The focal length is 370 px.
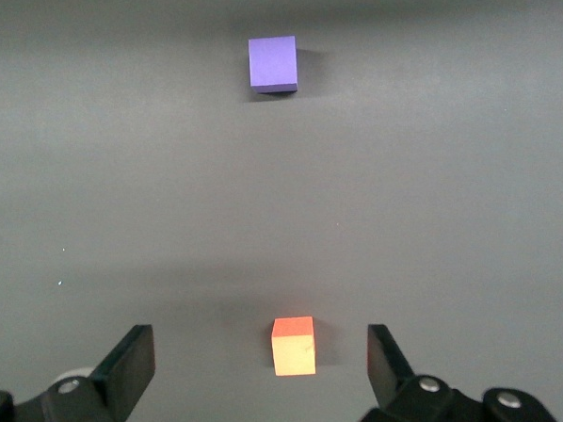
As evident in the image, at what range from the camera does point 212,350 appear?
611 mm

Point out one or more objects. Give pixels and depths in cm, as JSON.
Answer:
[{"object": "orange block", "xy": [294, 345], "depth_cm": 53.5}, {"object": "purple block", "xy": [273, 63], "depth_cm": 47.8}]

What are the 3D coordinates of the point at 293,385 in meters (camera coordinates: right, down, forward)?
(0.020, 0.293, 0.609)

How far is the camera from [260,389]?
61.5 cm

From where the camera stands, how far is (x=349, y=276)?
1.877 ft

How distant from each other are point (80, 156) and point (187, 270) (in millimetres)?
251

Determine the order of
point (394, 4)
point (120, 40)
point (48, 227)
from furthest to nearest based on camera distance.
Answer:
point (48, 227), point (120, 40), point (394, 4)

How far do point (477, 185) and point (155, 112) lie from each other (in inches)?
19.52

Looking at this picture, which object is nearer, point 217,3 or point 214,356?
point 217,3

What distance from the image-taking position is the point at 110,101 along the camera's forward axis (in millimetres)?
558

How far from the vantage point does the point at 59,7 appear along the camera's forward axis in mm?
543

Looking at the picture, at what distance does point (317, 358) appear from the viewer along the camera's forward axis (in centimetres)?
59.8

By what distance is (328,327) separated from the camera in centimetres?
58.8

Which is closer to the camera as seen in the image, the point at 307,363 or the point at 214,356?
the point at 307,363

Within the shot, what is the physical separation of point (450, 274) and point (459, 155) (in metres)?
0.18

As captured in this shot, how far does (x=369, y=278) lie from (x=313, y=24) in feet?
1.27

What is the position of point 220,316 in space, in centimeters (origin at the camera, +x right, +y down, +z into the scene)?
(-10.0, 17.3, 60.0)

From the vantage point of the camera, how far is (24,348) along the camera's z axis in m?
0.64
